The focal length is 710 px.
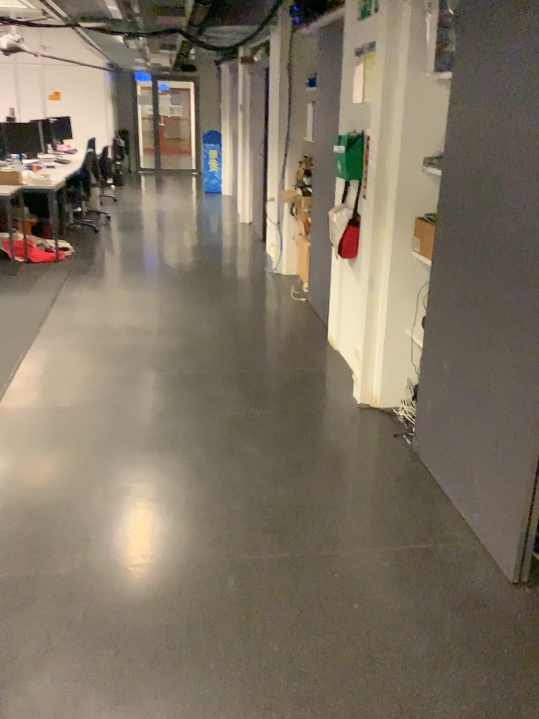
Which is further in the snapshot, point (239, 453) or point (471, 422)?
point (239, 453)

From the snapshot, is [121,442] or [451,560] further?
[121,442]

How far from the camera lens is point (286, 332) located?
4956 mm

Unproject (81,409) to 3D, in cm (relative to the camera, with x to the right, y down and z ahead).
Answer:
(-97, 26, 370)

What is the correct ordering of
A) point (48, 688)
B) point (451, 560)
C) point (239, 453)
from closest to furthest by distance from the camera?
point (48, 688)
point (451, 560)
point (239, 453)

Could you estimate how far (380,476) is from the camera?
10.2 ft

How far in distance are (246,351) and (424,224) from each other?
1.75m

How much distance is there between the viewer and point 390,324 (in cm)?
367

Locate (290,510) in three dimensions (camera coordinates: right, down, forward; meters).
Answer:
(0.08, 0.60, 2.84)

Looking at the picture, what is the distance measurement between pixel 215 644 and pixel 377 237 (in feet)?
7.57

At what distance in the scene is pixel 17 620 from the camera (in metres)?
2.19

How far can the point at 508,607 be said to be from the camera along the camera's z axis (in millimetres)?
2284

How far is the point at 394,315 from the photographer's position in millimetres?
3641

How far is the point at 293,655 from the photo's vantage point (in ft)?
6.82

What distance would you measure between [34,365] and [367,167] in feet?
7.38

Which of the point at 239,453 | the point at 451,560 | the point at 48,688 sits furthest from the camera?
the point at 239,453

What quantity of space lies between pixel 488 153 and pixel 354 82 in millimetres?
1869

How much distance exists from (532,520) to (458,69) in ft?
5.53

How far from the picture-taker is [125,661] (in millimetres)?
2039

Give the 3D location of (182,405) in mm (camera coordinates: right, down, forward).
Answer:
(-457, 244, 3765)

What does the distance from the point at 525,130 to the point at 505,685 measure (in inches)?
64.9

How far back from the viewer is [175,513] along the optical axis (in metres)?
2.78

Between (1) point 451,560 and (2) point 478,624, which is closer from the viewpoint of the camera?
(2) point 478,624
